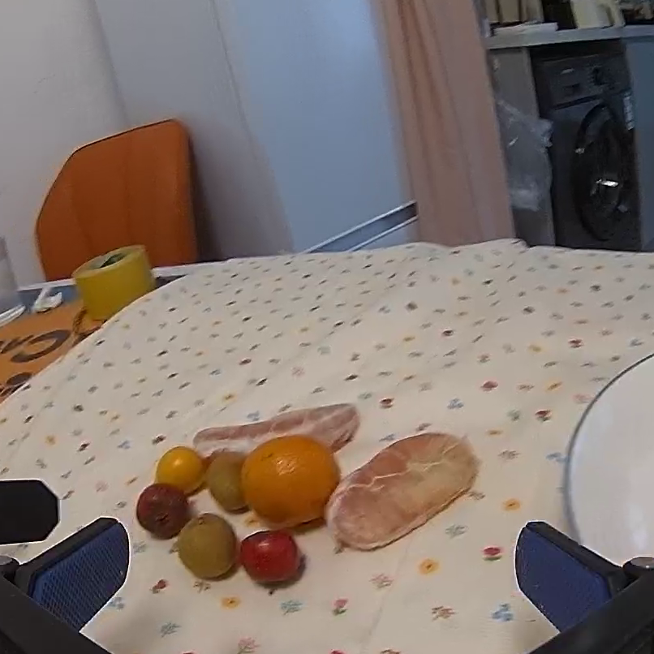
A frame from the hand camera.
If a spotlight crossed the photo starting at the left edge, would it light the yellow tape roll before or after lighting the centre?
before
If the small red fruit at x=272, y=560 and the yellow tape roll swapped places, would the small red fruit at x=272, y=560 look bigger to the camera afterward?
no
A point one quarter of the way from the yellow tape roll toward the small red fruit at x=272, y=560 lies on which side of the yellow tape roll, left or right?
right
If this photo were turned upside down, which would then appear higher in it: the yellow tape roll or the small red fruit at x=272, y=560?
the small red fruit
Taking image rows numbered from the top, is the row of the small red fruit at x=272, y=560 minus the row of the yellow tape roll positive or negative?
positive
